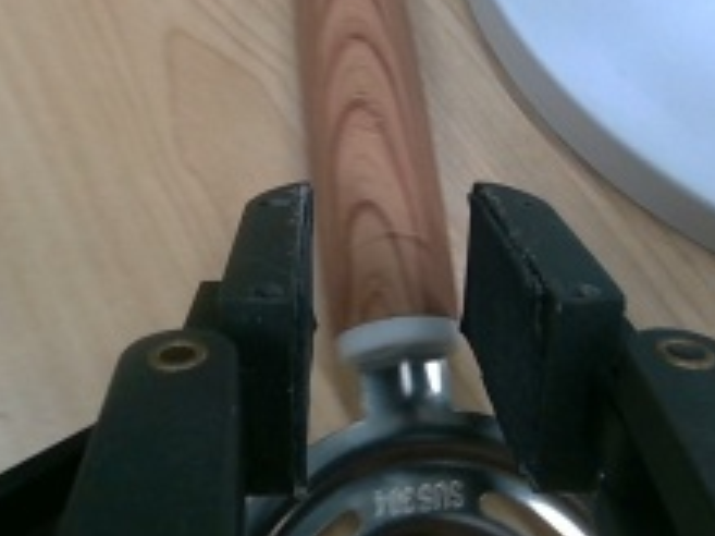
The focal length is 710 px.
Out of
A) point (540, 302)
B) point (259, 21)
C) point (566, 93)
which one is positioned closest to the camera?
point (540, 302)

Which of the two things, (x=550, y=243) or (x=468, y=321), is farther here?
(x=468, y=321)

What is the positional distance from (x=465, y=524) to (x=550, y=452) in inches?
0.70

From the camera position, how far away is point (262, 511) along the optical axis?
0.301ft

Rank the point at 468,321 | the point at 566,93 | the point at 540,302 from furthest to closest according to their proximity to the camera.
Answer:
1. the point at 566,93
2. the point at 468,321
3. the point at 540,302

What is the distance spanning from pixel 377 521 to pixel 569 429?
0.093 feet

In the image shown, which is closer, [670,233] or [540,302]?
[540,302]

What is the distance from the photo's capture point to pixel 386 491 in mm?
92

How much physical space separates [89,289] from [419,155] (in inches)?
2.66

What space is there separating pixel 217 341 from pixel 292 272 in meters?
0.01

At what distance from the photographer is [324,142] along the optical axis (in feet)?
0.44

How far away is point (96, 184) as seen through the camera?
0.14 meters

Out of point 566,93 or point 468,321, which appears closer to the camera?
point 468,321

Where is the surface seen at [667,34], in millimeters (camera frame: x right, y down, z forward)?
(61, -46, 137)

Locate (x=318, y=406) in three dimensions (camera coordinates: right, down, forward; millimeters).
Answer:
(-7, 24, 125)

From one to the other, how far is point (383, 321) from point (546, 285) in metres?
0.04

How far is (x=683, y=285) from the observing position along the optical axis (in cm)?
13.0

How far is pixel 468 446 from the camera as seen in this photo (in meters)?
0.09

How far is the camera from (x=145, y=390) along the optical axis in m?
0.07

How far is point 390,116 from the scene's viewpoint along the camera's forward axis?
0.13 m

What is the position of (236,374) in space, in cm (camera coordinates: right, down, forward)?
(-1.2, 1.0, 6.9)

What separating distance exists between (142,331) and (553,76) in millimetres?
91

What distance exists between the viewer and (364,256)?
120mm
